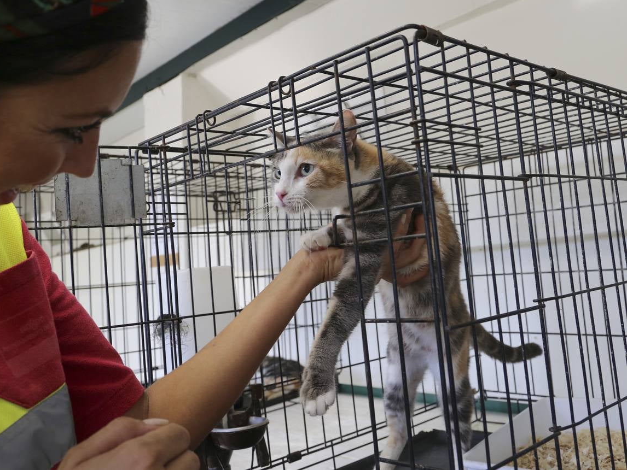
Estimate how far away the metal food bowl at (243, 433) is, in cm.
109.1
